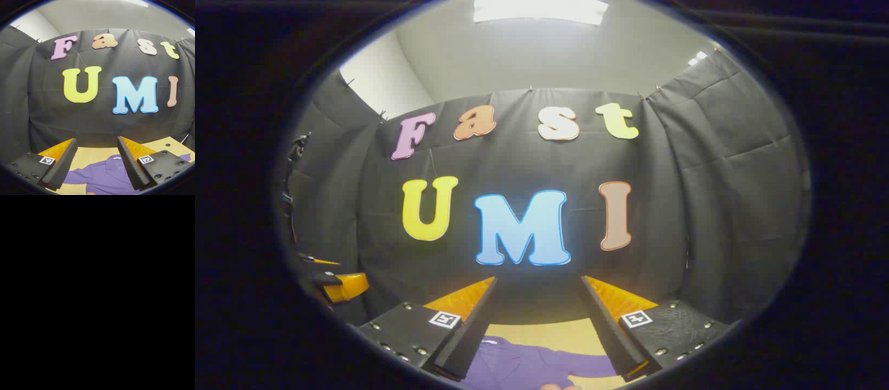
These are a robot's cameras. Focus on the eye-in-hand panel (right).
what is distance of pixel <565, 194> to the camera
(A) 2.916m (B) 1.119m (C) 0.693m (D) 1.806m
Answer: (C)
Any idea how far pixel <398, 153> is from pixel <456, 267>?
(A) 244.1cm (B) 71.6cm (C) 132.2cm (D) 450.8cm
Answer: (B)
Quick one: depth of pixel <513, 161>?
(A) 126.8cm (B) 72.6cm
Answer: (B)
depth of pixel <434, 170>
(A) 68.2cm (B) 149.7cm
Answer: (A)
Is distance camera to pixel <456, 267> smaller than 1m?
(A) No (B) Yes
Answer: (B)
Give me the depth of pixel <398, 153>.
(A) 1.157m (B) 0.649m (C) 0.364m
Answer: (B)
